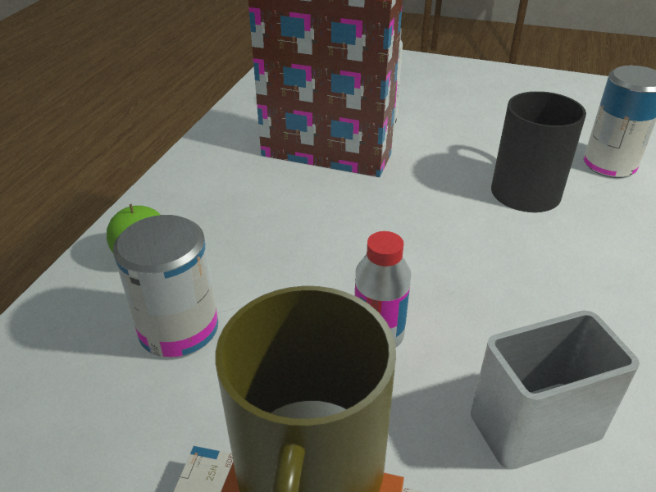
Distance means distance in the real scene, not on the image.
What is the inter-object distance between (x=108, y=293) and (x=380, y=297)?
282 millimetres

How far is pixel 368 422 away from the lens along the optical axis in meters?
0.25

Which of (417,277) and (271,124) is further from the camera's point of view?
(271,124)

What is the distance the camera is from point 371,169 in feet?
2.54

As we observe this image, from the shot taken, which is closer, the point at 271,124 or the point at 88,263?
the point at 88,263

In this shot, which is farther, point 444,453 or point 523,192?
point 523,192

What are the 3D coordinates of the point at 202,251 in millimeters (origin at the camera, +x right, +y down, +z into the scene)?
(-103, 4, 511)

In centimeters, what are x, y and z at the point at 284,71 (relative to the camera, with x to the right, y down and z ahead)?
(-5.0, -20.4, 72.8)

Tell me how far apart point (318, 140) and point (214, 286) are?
0.25 meters

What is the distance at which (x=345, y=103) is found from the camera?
0.73 m

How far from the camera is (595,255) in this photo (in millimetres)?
663

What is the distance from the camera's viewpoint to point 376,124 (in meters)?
0.73

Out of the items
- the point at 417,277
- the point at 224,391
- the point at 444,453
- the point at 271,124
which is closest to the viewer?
the point at 224,391

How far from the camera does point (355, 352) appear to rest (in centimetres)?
30.6

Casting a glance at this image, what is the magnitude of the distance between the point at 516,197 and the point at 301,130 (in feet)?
0.89

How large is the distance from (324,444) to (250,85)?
2.668 feet

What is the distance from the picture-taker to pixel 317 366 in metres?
0.33

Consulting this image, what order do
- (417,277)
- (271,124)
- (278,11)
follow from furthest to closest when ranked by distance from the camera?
(271,124), (278,11), (417,277)

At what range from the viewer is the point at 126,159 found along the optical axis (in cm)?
231.3

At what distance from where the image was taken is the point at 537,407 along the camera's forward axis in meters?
0.42

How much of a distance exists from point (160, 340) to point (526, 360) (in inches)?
12.00

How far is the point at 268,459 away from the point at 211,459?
0.724ft

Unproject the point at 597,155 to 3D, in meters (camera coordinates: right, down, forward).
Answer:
(0.333, -0.112, 0.769)
